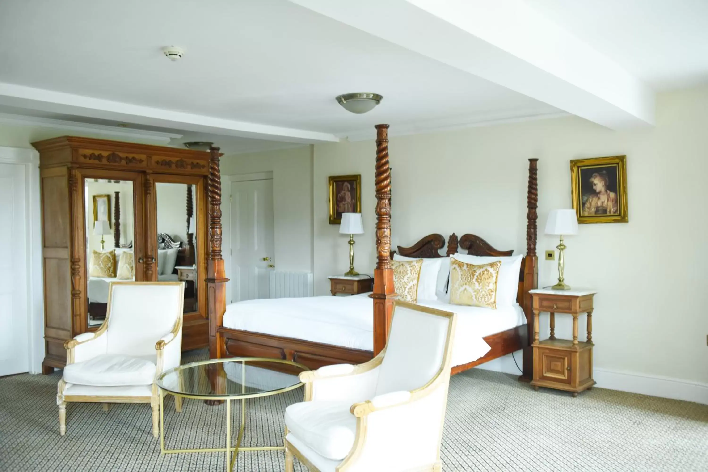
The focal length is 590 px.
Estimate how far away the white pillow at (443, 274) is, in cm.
548.8
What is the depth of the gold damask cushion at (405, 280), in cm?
529.7
